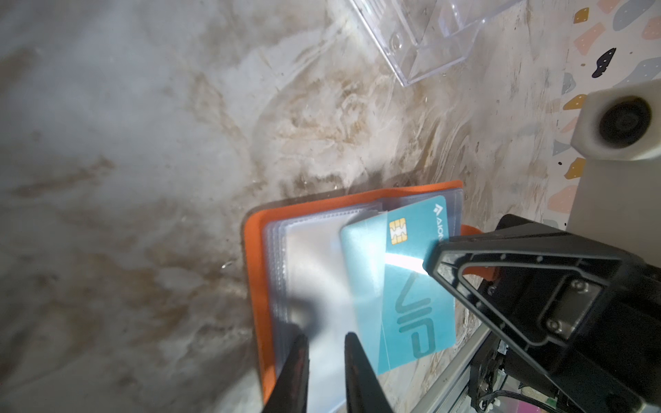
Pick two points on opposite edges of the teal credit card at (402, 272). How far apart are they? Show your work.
Physical span ≈ 8.3 cm
Edge pixels: (391, 211), (418, 358)
Span in the image = √((418 − 391)² + (358 − 211)²) = 149 px
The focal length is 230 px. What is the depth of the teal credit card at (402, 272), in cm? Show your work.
Depth = focal length × physical span ÷ span in the image = 230 × 8.3 ÷ 149 = 12.8 cm
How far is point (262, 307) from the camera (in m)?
0.090
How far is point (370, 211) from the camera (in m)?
0.108
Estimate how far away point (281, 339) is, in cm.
9.3
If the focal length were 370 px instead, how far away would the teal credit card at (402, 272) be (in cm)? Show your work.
Depth = focal length × physical span ÷ span in the image = 370 × 8.3 ÷ 149 = 20.6 cm
